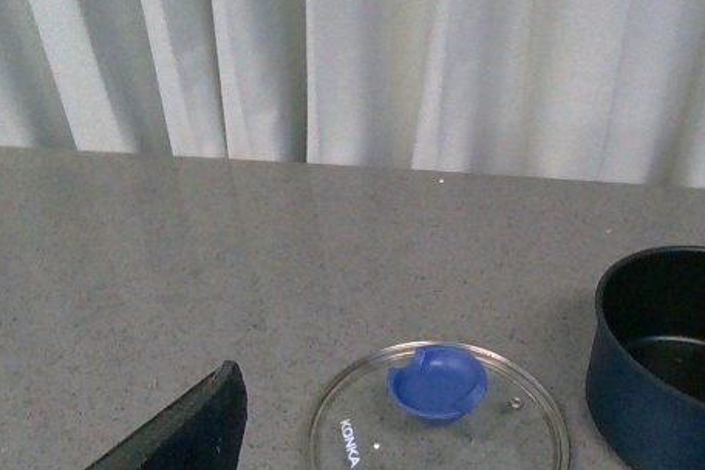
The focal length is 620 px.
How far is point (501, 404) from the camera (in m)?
0.424
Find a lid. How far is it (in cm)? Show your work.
Pixel: (435, 452)
Edges: (306, 450), (569, 450)
Apparent size = 569 - 306 = 263 px
Physical size ~ 16.5 cm
Depth = focal length * physical size / apparent size = 620 * 16.5 / 263 = 38.9 cm
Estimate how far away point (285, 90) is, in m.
0.729
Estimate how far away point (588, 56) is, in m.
0.650
